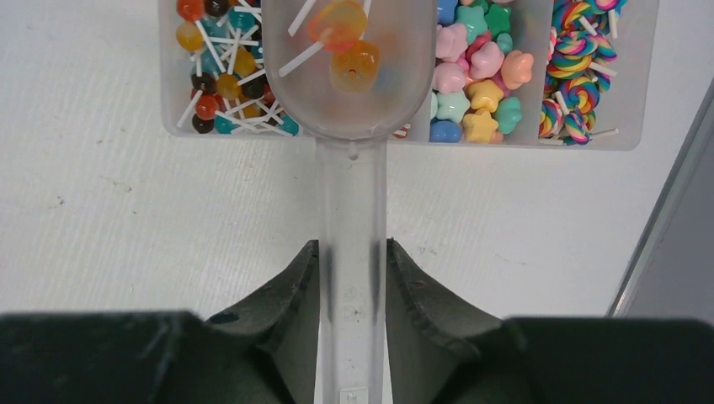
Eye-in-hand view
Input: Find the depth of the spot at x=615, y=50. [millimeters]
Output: 239 millimeters
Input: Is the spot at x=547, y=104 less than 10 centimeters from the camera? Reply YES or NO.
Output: NO
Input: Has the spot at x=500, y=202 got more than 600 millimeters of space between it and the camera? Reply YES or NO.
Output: NO
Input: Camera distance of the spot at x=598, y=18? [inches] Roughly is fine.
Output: 9 inches
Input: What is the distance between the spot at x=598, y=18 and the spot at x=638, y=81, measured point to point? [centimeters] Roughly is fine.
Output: 5 centimeters
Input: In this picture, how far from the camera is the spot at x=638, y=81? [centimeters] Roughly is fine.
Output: 23 centimeters
